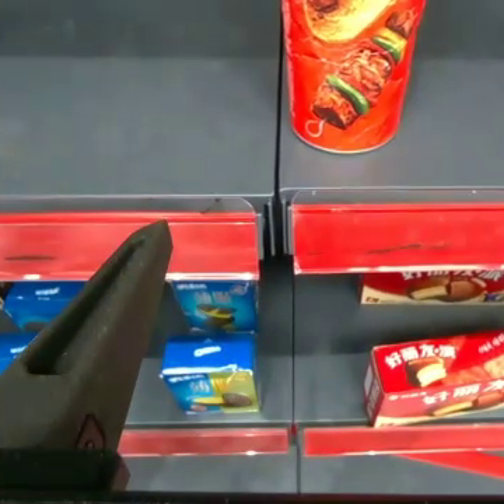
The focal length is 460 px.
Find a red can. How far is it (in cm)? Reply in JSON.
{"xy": [349, 35], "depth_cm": 21.1}
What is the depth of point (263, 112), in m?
0.29
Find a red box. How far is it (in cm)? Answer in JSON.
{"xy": [436, 378], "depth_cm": 49.6}
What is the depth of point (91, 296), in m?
0.09
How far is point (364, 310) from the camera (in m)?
0.66
